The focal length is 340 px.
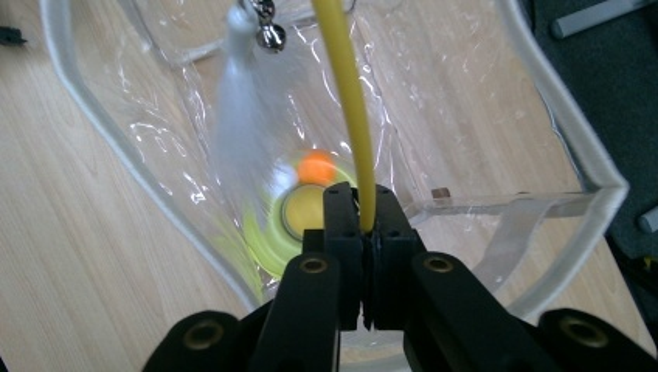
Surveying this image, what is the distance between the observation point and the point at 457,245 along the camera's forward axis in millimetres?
370

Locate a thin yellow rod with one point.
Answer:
[346, 99]

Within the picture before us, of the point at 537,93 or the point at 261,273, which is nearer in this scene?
the point at 261,273

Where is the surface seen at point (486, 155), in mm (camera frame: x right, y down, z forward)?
(180, -34, 383)

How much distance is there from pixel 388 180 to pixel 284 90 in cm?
14.2

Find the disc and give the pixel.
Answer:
(267,236)

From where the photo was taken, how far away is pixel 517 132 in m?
0.393

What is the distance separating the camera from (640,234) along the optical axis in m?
1.229

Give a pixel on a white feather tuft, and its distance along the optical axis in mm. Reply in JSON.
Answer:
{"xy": [236, 117], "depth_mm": 329}

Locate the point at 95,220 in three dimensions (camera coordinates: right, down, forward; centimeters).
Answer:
(-21.0, 3.2, 30.2)

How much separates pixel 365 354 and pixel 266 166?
214 mm

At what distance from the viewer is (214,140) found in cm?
32.5

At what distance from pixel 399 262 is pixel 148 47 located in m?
0.341

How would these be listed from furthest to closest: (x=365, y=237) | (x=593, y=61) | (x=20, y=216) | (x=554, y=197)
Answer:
(x=593, y=61), (x=20, y=216), (x=554, y=197), (x=365, y=237)

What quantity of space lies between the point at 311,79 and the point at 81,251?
0.875 feet

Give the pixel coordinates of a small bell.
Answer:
(269, 36)

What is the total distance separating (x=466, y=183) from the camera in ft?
1.232

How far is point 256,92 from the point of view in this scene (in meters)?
0.333

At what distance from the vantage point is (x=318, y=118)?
13.57 inches

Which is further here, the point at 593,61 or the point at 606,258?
the point at 593,61

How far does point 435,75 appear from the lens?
375 millimetres
